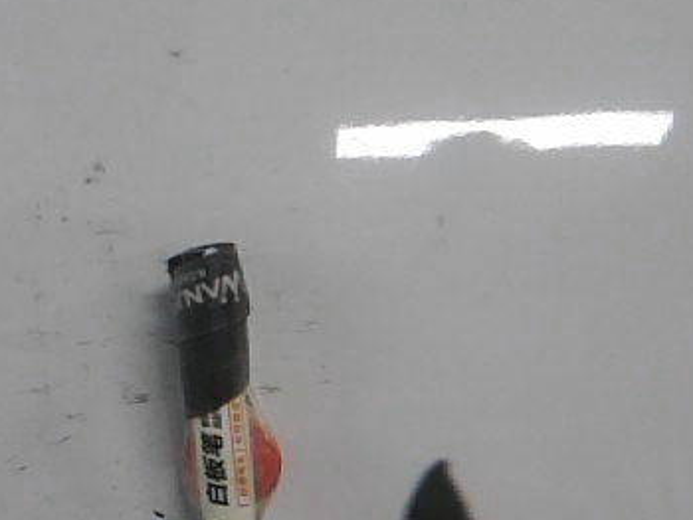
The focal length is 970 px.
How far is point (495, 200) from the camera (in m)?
0.289
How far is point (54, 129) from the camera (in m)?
0.280
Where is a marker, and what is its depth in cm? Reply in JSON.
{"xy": [232, 451], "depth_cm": 27.2}
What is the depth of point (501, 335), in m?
0.295
